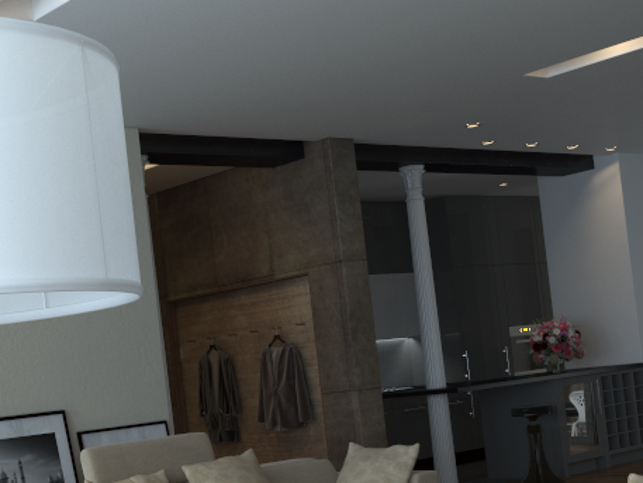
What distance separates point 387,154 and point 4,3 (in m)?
5.22

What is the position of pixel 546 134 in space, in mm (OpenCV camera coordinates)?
(1918, -904, 10881)

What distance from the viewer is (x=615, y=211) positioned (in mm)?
12450

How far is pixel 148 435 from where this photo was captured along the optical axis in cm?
822

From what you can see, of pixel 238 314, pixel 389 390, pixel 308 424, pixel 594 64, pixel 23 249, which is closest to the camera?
pixel 23 249

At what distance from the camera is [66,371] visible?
792 cm

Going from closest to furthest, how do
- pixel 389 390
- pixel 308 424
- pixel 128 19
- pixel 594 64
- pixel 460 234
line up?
pixel 128 19 → pixel 594 64 → pixel 308 424 → pixel 389 390 → pixel 460 234

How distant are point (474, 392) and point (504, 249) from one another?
1.78 metres

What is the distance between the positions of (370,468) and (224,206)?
435 centimetres

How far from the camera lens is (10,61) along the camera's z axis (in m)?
1.67

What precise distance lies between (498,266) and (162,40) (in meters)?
8.59

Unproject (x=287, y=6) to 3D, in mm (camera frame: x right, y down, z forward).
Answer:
(-169, -1144, 6221)

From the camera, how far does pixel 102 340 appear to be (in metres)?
8.13

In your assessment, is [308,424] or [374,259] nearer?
[308,424]

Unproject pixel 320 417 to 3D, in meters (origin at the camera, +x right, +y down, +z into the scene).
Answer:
(-0.01, 1.43, 10.06)

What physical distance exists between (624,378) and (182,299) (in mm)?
4385

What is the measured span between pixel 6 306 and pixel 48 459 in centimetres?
567

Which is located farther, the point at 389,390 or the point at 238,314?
the point at 389,390

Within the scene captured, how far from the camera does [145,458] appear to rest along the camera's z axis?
21.2ft

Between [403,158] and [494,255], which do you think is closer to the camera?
[403,158]

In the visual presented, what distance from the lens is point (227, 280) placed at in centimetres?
1075

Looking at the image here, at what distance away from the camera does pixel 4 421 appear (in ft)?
24.7

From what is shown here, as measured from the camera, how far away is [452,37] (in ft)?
23.7
